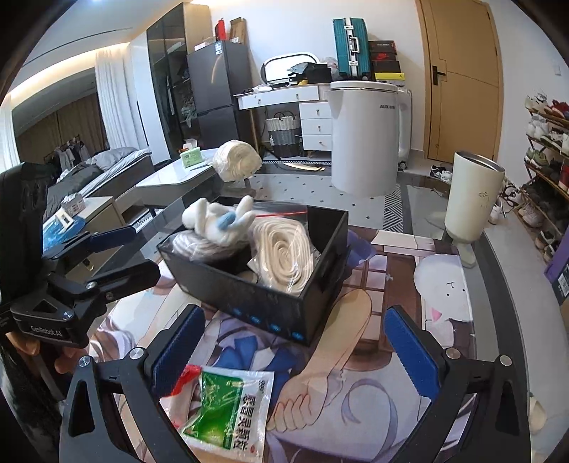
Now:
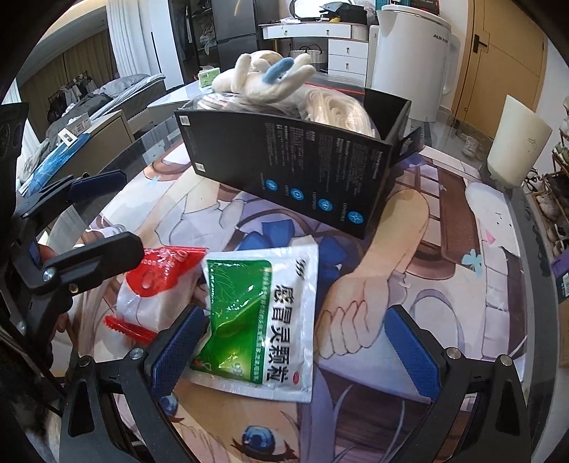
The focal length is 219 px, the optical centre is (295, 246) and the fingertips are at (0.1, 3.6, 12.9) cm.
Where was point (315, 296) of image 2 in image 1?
[269, 401]
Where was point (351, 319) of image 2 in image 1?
[298, 407]
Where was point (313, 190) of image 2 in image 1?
[265, 317]
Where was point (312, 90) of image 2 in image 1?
[260, 224]
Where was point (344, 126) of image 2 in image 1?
[282, 265]
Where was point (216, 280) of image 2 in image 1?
[204, 387]
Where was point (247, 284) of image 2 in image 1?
[226, 391]
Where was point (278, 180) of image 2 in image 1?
[240, 309]
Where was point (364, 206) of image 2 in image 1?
[300, 330]
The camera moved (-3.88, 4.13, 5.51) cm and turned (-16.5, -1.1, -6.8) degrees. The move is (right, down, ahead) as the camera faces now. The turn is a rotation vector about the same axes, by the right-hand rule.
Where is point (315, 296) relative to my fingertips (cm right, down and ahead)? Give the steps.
In image 1: (269, 401)
Lens distortion: too large to triangulate
Estimated depth ≈ 11.4 cm
Right of the camera = (x - centre x) × depth / focal length = (315 - 295) × 11.4 / 219 = 1.0 cm
Down from the camera = (y - centre y) × depth / focal length = (296 - 246) × 11.4 / 219 = 2.6 cm
From the fingertips = (right, down, depth) - fingertips = (1.0, 2.6, 11.4) - (0.1, 3.6, 12.9) = (0.9, -1.0, -1.5) cm
Is that point where the fingertips would close? maybe
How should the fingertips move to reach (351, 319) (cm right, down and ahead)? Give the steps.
In image 1: (298, 407)
Lens distortion: too large to triangulate
Estimated depth ≈ 11.6 cm
Right of the camera ≈ 3.2 cm
Down from the camera ≈ 4.1 cm
From the fingertips = (right, down, depth) - fingertips = (3.2, 4.1, 11.6) - (0.1, 3.6, 12.9) = (3.1, 0.5, -1.3) cm
Is that point where the fingertips would close? maybe
